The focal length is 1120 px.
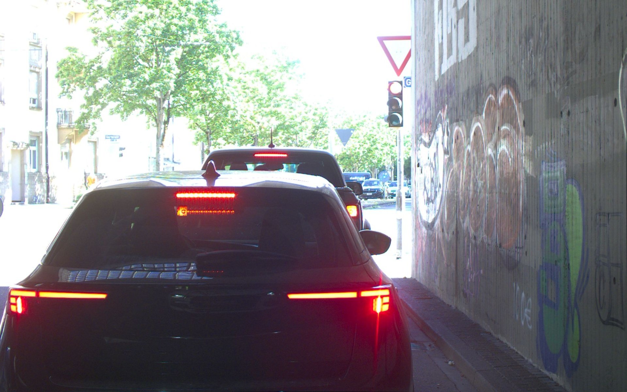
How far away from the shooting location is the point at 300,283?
441 centimetres

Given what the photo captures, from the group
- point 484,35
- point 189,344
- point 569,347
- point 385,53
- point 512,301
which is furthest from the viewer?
point 385,53

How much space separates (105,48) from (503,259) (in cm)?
6031

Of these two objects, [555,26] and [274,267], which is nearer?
[274,267]

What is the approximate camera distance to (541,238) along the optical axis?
27.3ft

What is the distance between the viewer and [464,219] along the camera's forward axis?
12.0 meters

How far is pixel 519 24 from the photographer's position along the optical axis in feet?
29.8

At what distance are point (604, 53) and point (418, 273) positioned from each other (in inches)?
409

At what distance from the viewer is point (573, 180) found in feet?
24.1

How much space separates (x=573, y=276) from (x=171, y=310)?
3.81 meters

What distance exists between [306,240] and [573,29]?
11.7 ft

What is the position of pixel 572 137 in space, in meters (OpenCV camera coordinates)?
(1.72, -0.36, 7.37)

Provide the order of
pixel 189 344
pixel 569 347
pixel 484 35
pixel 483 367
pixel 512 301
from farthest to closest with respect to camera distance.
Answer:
pixel 484 35 > pixel 512 301 > pixel 483 367 > pixel 569 347 > pixel 189 344

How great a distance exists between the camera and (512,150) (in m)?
9.45

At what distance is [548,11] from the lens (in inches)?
317

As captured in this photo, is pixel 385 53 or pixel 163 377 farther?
pixel 385 53

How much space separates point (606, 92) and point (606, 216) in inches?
28.9

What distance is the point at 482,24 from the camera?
10.9 m

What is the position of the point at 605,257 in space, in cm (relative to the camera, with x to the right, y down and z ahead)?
(174, 38, 663)

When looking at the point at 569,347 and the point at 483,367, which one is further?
the point at 483,367

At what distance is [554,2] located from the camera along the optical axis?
25.8 feet

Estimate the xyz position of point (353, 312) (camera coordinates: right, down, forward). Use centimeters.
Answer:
(16, 47, 440)

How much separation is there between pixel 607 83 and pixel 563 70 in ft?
3.50
